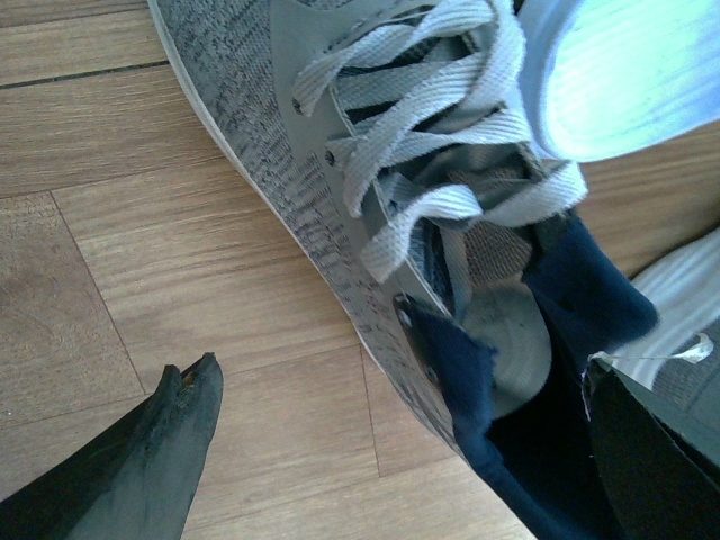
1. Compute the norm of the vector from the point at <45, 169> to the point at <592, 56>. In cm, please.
A straight line from the point at <45, 169> to the point at <592, 56> would be 19.0 centimeters long.
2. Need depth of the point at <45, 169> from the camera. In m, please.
The point at <45, 169> appears at a camera distance of 0.158 meters.
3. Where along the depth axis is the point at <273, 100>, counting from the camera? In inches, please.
The point at <273, 100> has a depth from the camera of 4.3 inches.
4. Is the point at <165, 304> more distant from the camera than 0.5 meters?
Nope
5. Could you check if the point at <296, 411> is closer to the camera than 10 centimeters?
Nope
